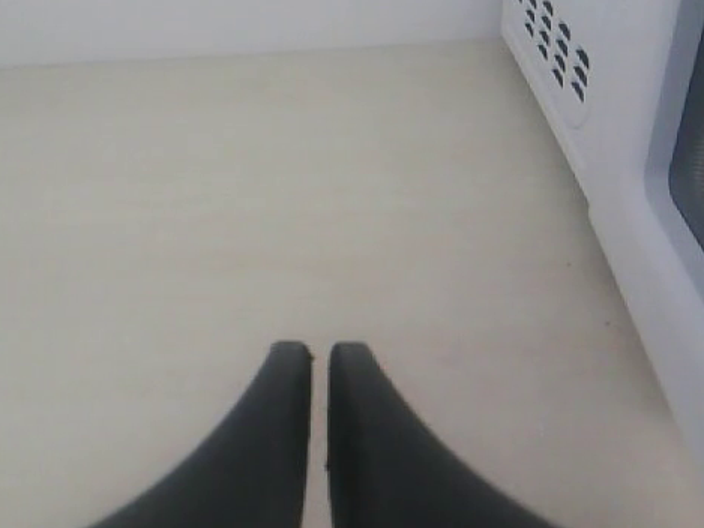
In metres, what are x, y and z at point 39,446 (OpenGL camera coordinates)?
(-0.132, -0.077, -0.316)

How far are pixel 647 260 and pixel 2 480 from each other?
28.6cm

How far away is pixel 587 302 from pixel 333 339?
125 mm

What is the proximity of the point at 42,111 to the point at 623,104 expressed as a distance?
1.354 feet

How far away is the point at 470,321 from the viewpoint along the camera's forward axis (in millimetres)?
359

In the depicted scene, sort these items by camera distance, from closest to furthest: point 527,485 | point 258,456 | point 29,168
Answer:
point 258,456, point 527,485, point 29,168

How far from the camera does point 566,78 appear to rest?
0.420m

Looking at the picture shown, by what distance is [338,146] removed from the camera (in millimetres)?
489

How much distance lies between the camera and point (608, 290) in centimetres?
37.2

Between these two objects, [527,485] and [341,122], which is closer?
[527,485]

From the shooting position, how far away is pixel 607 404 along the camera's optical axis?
32.0 cm

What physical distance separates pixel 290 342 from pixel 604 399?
0.141 m

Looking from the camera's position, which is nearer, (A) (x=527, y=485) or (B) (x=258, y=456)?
(B) (x=258, y=456)

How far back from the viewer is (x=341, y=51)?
1.976 feet

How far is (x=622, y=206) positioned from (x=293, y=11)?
324 millimetres

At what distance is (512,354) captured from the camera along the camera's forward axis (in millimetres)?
342

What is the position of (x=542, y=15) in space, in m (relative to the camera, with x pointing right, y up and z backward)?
(0.119, 0.155, -0.460)

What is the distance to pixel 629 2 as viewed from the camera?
1.068 ft

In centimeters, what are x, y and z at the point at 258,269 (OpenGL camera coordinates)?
(-5.0, -0.3, -39.7)

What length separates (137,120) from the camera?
529 mm

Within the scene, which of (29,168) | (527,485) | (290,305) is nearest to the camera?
(527,485)

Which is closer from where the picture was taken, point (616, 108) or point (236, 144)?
point (616, 108)

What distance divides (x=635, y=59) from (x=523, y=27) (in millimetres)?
201
